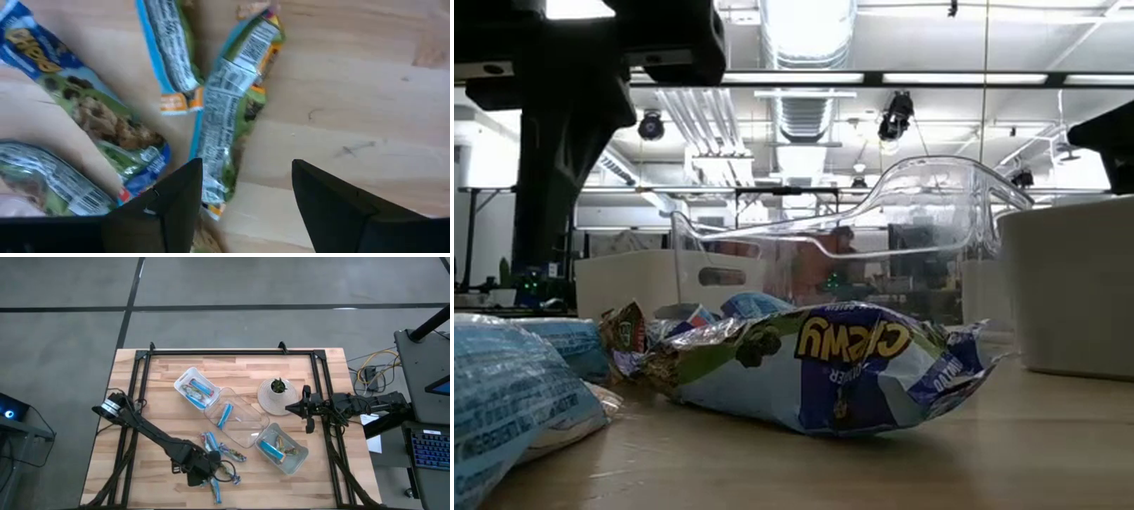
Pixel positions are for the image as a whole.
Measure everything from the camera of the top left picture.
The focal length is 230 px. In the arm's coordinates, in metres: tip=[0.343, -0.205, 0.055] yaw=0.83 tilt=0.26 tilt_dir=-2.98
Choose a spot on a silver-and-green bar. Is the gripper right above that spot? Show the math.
Silver-and-green bar: pixel (228, 105)
Where the gripper would land: (255, 145)
Error right in the picture ≈ -0.014 m
Error up in the picture ≈ 0.028 m
Picture right, in the arm's axes = (cos(yaw), sin(yaw)) = (cos(0.83), sin(0.83)) = (0.675, 0.738)
Picture up, in the arm's axes = (-sin(yaw), cos(yaw)) = (-0.738, 0.675)
Move = error right · picture right + error up · picture up = -0.014 · (0.675, 0.738) + 0.028 · (-0.738, 0.675) = (-0.030, 0.009) m
Goal = tip + move = (0.343, -0.205) + (-0.030, 0.009) = (0.313, -0.196) m
Distance to move = √((-0.030)² + 0.009²) = 0.031 m
Lined up (within 0.02 m)? 0.031 ≥ 0.02, so no
